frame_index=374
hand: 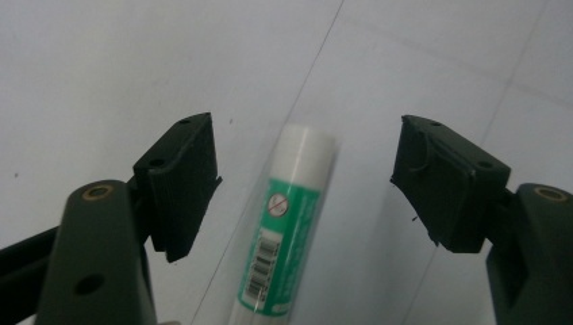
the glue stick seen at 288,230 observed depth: 13.1 centimetres
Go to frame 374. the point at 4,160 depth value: 16.8 centimetres
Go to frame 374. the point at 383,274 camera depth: 14.4 centimetres
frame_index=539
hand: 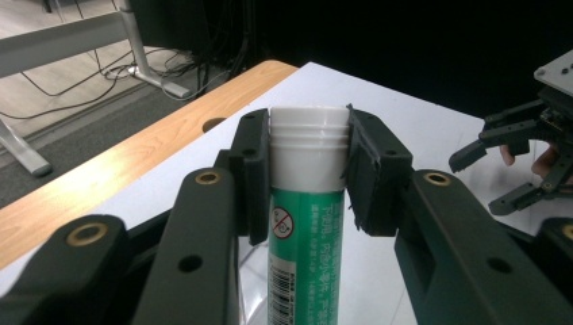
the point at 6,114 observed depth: 139.4 centimetres
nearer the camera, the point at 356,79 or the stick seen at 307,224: the stick seen at 307,224
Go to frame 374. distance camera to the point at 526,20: 14.2 centimetres
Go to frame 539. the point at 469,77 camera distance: 94.3 centimetres
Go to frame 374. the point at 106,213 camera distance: 6.7 centimetres
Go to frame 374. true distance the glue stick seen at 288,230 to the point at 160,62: 11.5 centimetres
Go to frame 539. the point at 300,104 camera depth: 47.0 centimetres
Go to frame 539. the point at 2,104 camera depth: 144.3 centimetres
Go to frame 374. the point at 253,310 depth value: 13.1 centimetres
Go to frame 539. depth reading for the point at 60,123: 136.5 centimetres
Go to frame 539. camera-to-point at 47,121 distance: 137.2 centimetres
